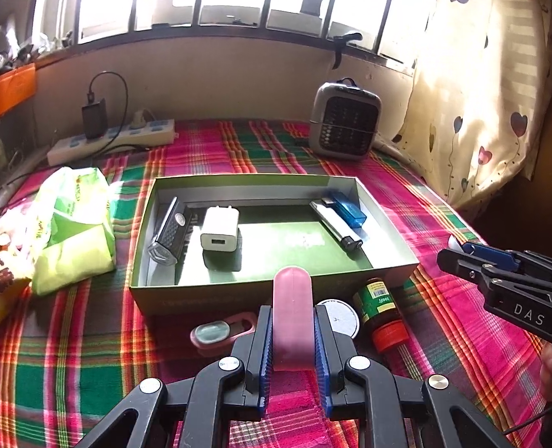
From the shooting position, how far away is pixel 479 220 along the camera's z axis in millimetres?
747

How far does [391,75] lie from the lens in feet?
1.763

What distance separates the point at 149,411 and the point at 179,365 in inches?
4.47

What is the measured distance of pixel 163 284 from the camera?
195mm

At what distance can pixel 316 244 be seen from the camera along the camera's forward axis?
259mm

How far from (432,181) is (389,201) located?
29.8 cm

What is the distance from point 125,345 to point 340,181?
11.30 inches

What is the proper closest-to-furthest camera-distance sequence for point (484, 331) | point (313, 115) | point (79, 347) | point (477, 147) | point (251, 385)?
point (251, 385) < point (79, 347) < point (484, 331) < point (313, 115) < point (477, 147)

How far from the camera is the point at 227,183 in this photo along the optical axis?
0.281 meters

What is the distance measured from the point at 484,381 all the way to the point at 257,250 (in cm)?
25.9

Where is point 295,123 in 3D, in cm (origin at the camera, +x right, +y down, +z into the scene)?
(4.3, -23.9, 57.7)

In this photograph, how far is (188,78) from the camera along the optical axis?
0.463 metres

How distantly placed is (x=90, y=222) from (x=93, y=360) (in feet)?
0.355

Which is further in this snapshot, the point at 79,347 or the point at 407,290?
the point at 407,290

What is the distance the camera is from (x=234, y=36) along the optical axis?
429 mm

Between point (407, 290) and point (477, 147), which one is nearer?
point (407, 290)

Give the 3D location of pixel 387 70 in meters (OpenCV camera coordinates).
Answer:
(0.271, -0.397, 0.527)

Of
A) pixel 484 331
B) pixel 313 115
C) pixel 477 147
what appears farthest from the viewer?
pixel 477 147

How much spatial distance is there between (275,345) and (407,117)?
2.165ft

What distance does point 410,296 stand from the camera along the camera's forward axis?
8.76 inches

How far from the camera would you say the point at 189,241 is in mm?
238

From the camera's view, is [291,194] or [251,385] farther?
[291,194]

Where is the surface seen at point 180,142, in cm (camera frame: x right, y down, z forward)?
(-16.9, -14.7, 42.2)
